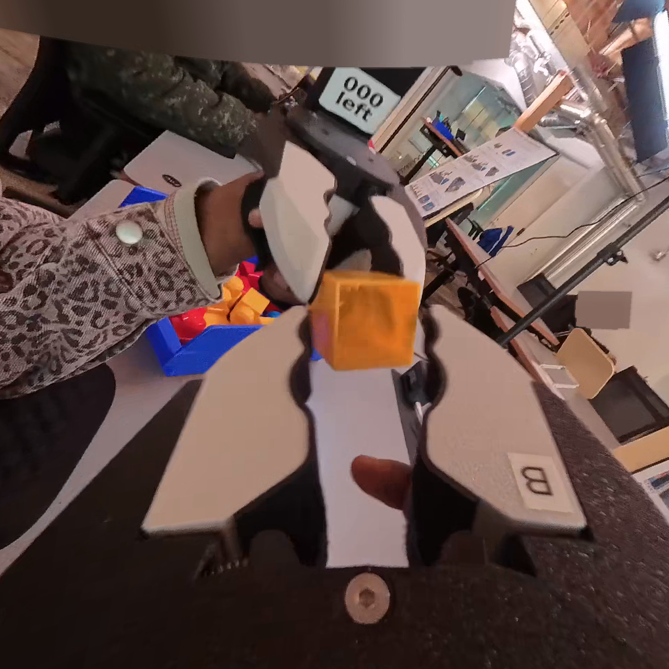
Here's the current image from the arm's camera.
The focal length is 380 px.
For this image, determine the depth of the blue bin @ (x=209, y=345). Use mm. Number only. 411
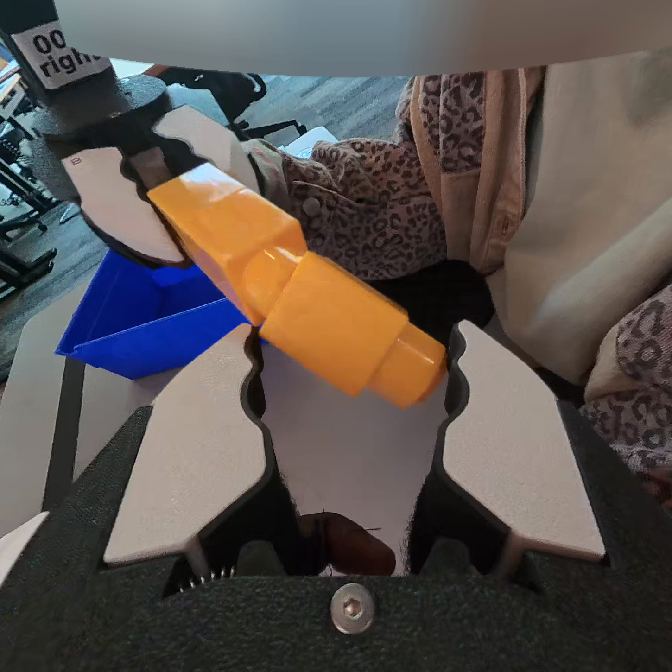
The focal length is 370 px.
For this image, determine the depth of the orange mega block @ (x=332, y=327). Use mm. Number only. 114
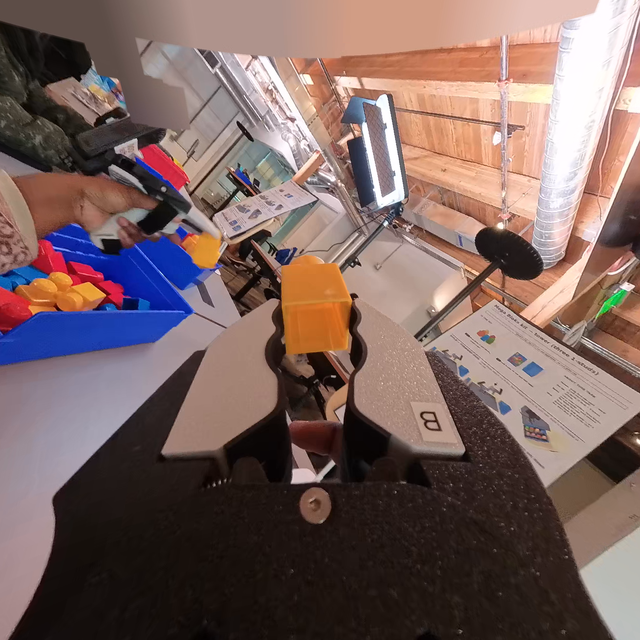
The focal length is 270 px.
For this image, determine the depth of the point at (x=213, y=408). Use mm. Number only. 72
